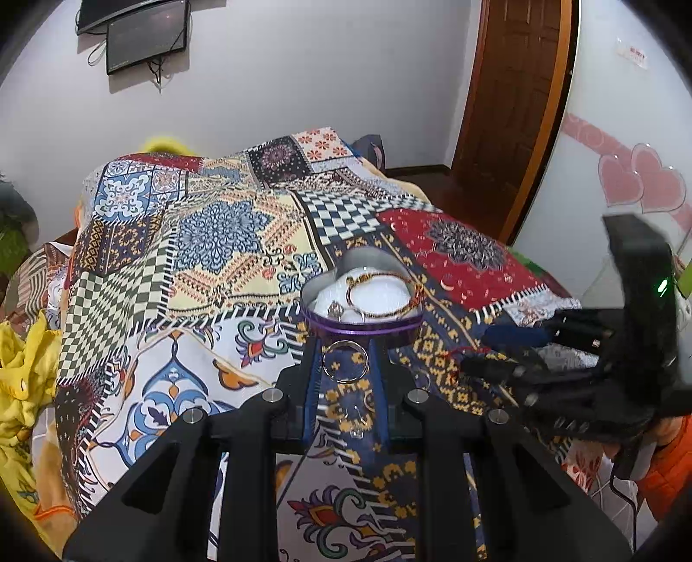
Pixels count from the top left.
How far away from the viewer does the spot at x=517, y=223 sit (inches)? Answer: Approximately 40.9 in.
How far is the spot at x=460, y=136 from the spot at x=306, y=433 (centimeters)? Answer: It's about 226.9 cm.
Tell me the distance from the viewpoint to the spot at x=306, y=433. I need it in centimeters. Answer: 6.8 cm or so.
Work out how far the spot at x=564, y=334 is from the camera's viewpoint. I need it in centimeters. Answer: Close to 14.7 cm.
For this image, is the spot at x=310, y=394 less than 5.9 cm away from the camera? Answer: No
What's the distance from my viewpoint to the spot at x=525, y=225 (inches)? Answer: 40.3 in from the camera.
